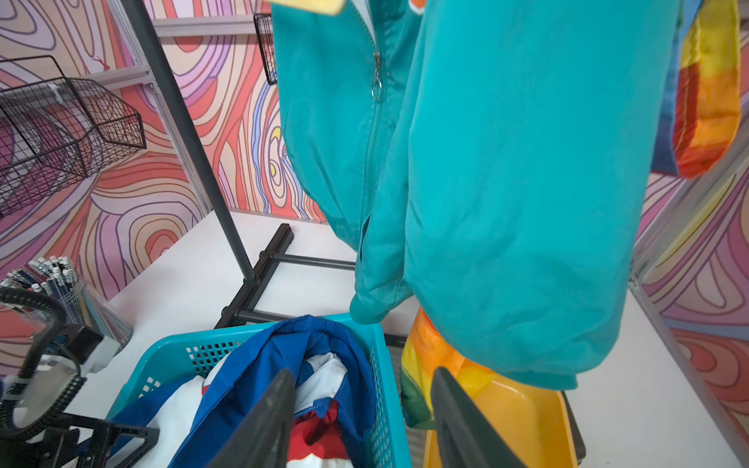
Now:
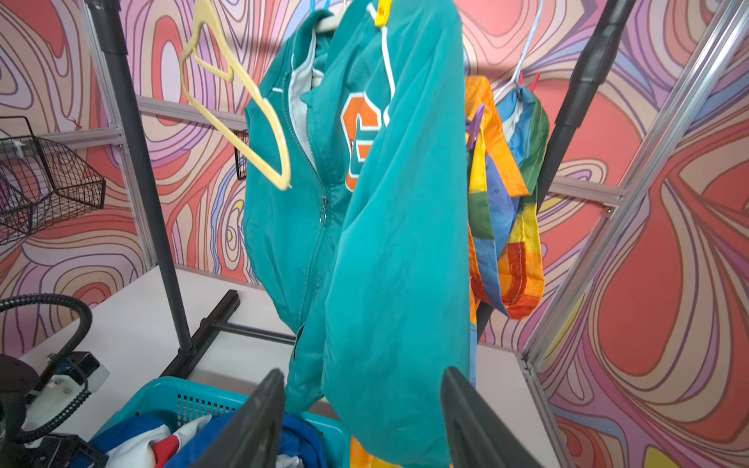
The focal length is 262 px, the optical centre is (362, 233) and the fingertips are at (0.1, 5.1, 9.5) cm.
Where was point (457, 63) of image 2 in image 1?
out of view
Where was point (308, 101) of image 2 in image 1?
out of view
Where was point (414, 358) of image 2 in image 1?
[548, 220]
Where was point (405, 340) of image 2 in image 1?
[534, 192]
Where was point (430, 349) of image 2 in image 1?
[577, 202]
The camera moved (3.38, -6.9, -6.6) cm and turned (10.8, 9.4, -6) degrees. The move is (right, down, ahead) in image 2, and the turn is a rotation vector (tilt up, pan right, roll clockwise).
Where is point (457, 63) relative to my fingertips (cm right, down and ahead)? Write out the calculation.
Match in image 1: out of view, so can't triangulate
Depth by eye ≈ 16.5 cm
Right of the camera ≈ 6.0 cm
Down from the camera ≈ -10.0 cm
Offset = (right, down, depth) - fingertips = (6.0, -10.0, 16.5) - (0.1, 5.1, 9.5) = (5.9, -15.1, 7.0) cm
Between the fingers? no
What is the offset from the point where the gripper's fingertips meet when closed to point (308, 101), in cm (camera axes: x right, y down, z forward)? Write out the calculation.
Match in image 1: out of view, so can't triangulate
Depth by eye ≈ 26.3 cm
Right of the camera ≈ -5.4 cm
Down from the camera ≈ -12.4 cm
Offset = (right, down, depth) - fingertips = (-5.4, -12.4, 26.3) - (0.1, 5.1, 9.5) = (-5.5, -17.5, 16.8) cm
Between the fingers? no
